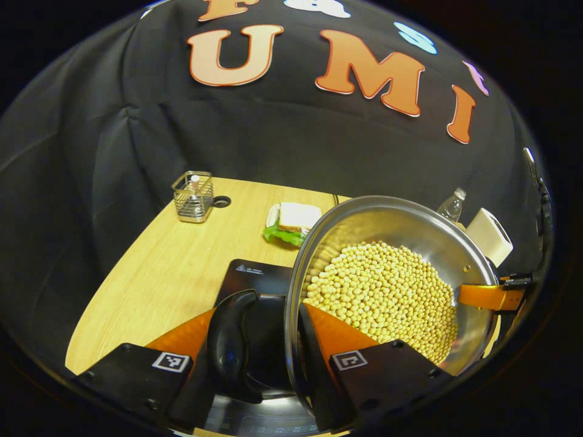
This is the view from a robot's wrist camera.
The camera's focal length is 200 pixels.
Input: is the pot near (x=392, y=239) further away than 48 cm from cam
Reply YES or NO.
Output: NO
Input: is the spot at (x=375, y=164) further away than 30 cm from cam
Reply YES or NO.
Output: YES
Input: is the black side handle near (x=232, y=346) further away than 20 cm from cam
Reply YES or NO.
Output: NO
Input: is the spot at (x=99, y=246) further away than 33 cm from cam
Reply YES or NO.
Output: YES
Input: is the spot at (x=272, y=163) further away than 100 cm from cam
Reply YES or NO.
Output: NO
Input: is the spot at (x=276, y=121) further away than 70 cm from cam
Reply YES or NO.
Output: NO
